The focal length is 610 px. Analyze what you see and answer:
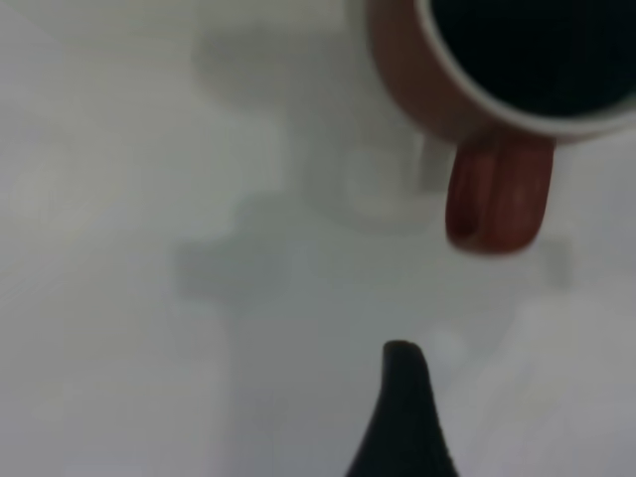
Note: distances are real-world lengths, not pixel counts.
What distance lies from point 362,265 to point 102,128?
12.0 centimetres

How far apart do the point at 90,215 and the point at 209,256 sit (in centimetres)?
5.1

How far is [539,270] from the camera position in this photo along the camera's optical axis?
0.257 metres

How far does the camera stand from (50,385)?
0.266 metres

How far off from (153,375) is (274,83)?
134 millimetres

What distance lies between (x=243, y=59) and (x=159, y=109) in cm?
4.0

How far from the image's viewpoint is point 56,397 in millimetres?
267

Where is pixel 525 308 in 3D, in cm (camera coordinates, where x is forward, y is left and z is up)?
(26.0, -8.5, -2.7)

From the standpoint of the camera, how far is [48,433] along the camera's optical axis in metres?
0.270

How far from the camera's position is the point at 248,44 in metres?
0.243

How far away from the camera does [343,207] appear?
9.96 inches

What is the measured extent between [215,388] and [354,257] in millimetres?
84

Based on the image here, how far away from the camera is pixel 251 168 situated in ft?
0.822

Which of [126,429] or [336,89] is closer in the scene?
[336,89]

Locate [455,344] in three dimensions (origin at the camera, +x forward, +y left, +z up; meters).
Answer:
(0.262, -0.056, -0.042)

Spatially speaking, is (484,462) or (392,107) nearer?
(392,107)

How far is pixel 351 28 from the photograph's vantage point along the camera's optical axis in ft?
0.792

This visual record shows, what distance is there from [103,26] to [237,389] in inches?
6.25

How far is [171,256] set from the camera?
0.842ft

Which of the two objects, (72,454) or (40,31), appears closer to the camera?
(40,31)

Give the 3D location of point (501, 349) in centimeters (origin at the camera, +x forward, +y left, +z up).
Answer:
(26.3, -7.6, -4.5)
